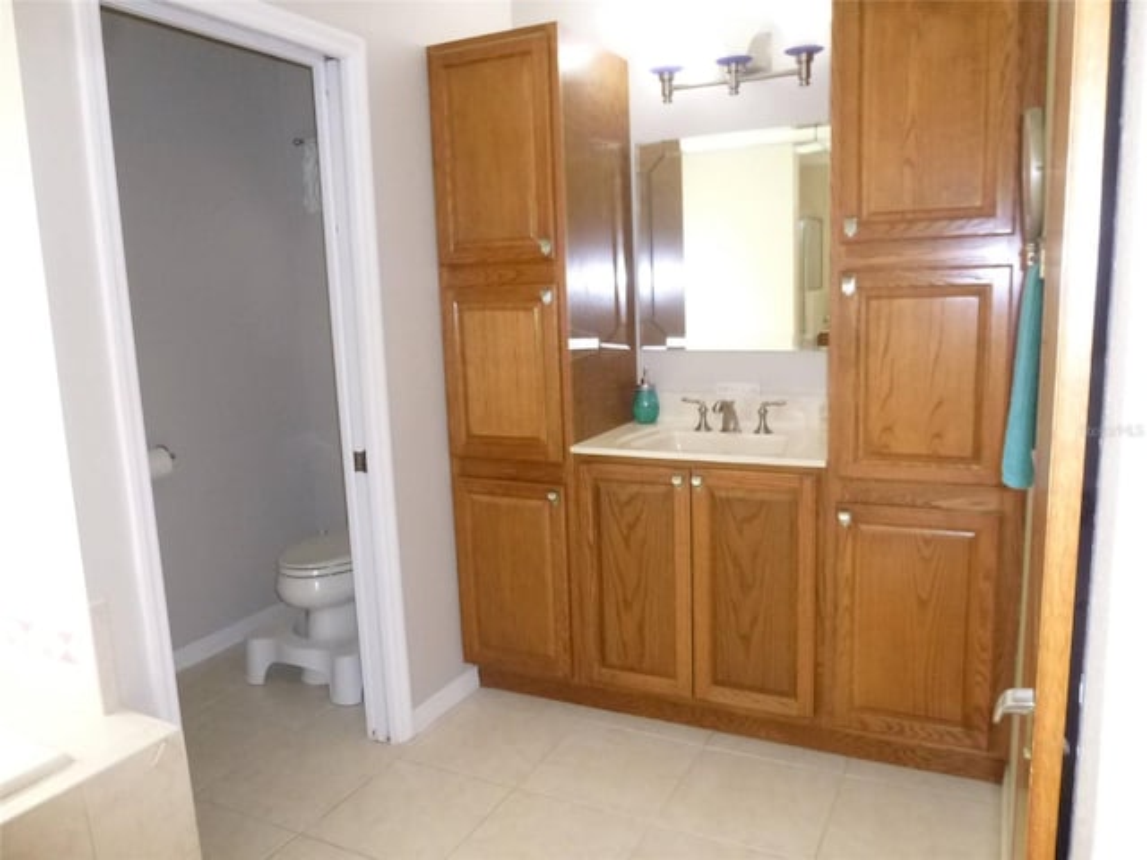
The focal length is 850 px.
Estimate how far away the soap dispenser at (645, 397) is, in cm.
299.6
